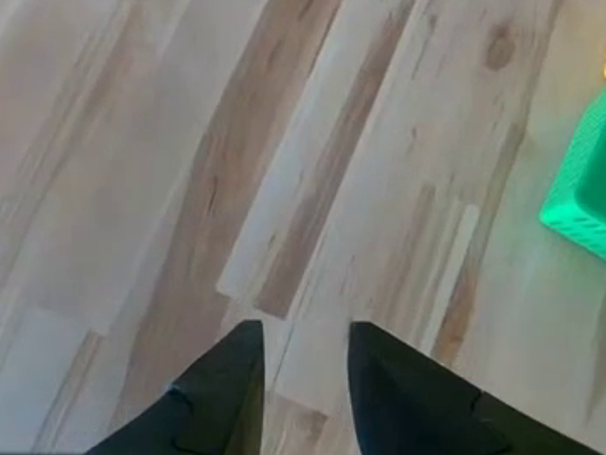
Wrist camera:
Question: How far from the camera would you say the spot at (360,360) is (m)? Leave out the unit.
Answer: 0.095

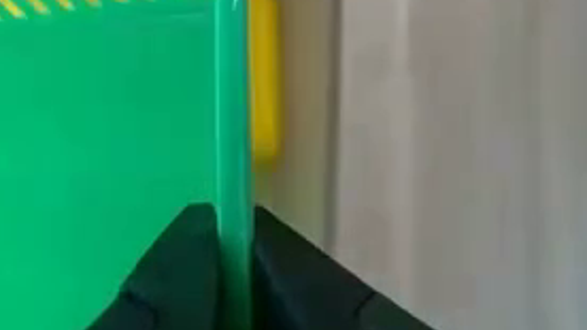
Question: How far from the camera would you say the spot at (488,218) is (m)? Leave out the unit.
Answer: 0.393

